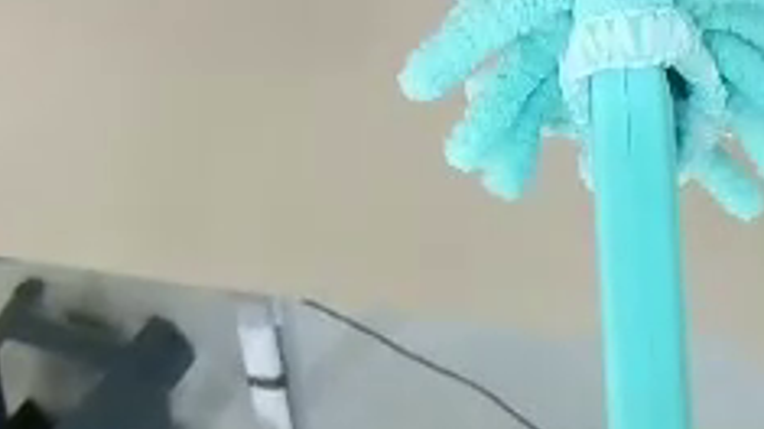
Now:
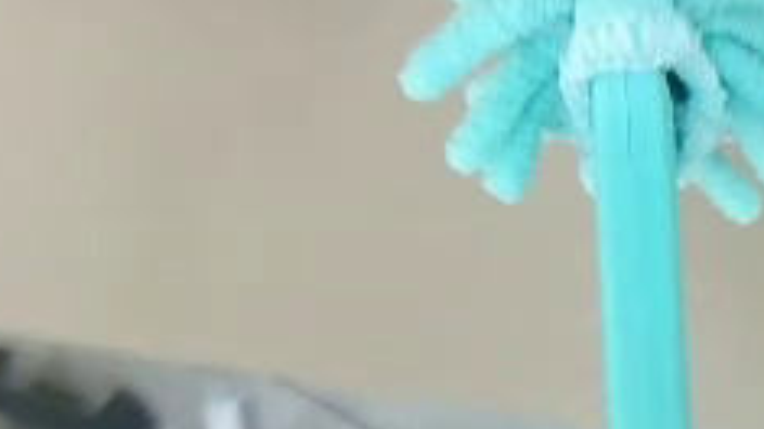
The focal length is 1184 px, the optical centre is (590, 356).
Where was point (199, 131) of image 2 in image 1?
[226, 60]
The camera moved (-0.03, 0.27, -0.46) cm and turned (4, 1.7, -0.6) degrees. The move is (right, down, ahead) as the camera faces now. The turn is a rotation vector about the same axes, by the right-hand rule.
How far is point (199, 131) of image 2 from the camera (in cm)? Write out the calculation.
In image 1: (226, 60)
Lens distortion: too large to triangulate
Depth by eye ≈ 49.5 cm
